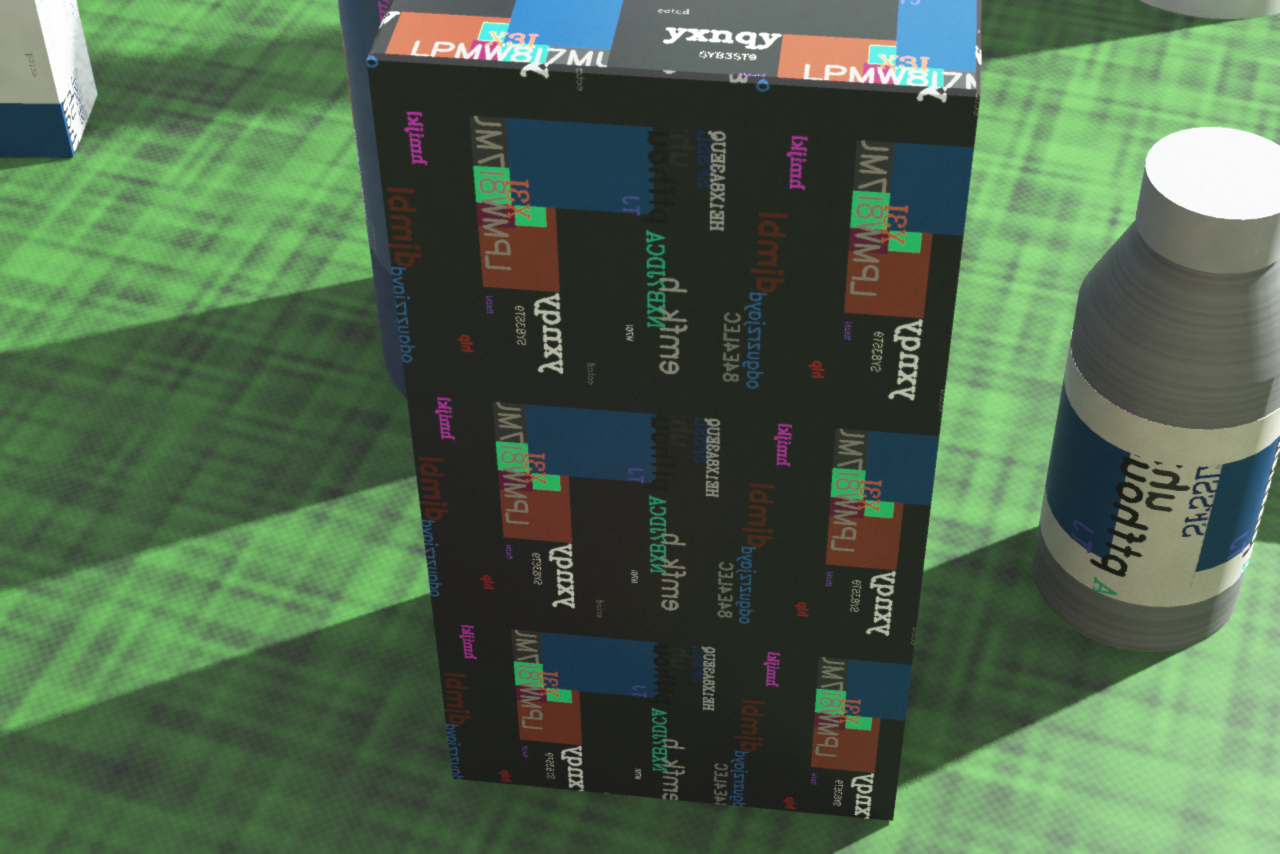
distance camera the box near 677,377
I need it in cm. Approximately 34.7 cm.
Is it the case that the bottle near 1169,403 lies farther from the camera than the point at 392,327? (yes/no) No.
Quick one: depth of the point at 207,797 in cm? Approximately 43.0 cm.
